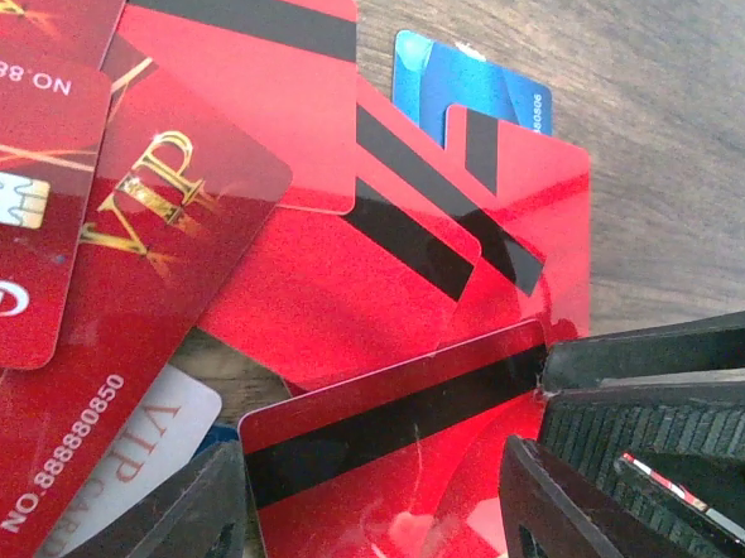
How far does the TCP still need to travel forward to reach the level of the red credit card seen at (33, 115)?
0.017 meters along the approach axis.
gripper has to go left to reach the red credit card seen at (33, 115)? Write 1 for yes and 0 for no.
1
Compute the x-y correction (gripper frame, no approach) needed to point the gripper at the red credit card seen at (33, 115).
The gripper should go 0.059 meters to the left and 0.063 meters up.
